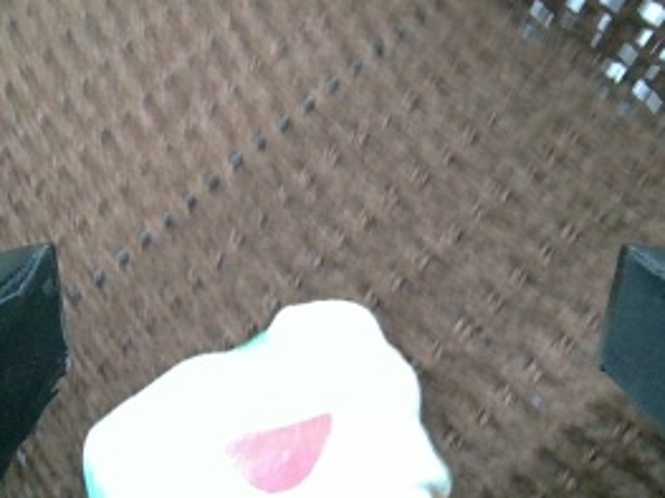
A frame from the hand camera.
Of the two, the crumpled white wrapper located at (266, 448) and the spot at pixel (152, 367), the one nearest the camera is the crumpled white wrapper located at (266, 448).
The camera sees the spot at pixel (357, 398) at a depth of 14.7 centimetres.
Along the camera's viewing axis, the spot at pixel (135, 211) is 21.5 centimetres out.
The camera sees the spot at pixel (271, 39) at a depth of 22.8 centimetres.
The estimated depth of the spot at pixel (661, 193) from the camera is 20.0 centimetres.
